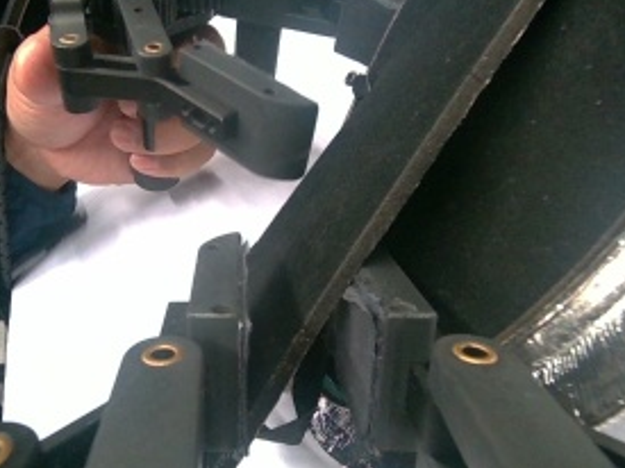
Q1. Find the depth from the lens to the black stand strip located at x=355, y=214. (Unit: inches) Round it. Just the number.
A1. 3

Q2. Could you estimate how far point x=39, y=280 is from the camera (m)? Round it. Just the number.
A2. 0.26

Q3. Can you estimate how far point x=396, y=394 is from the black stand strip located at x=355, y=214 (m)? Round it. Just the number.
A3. 0.03

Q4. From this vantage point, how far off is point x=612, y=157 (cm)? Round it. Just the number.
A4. 10

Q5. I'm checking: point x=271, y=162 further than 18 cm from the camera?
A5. no

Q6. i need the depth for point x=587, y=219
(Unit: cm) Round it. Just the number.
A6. 10

